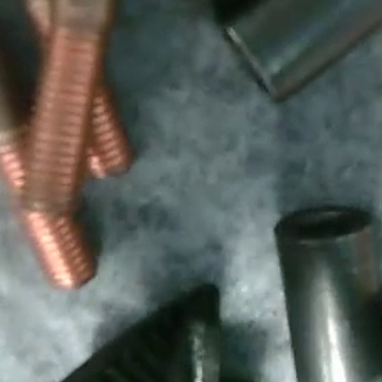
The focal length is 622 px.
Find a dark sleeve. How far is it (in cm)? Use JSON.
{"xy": [333, 306], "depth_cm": 10.9}
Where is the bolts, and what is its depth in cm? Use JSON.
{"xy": [60, 123], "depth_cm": 9.3}
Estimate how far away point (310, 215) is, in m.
0.114
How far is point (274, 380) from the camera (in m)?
0.124
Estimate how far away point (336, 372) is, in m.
0.112
